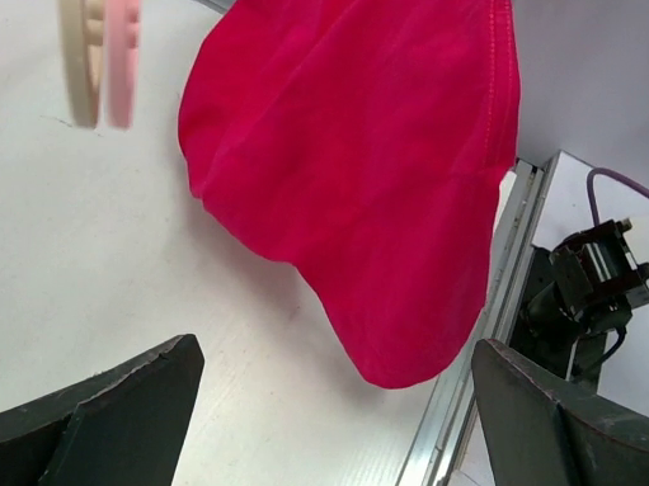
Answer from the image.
What is the current distance between the fingertips and the cloth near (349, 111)? In cm, please.
24.0
